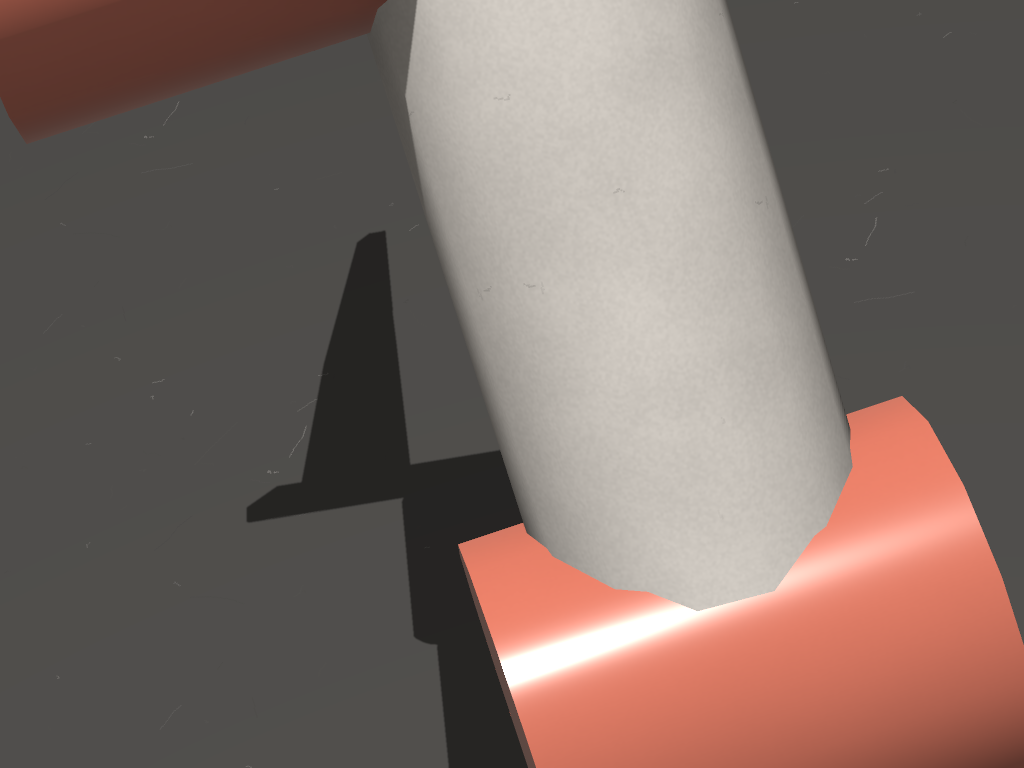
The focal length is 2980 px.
<question>Depth reading at the spot at column 1005, row 464?</question>
<answer>30.7 in</answer>
<question>Depth reading at the spot at column 434, row 286?</question>
<answer>34.7 in</answer>
<question>Depth reading at the spot at column 429, row 28?</question>
<answer>16.9 in</answer>
<question>Depth reading at the spot at column 323, row 123?</question>
<answer>37.5 in</answer>
<question>Depth reading at the spot at column 652, row 430?</question>
<answer>17.3 in</answer>
<question>Depth reading at the spot at column 994, row 542?</question>
<answer>29.9 in</answer>
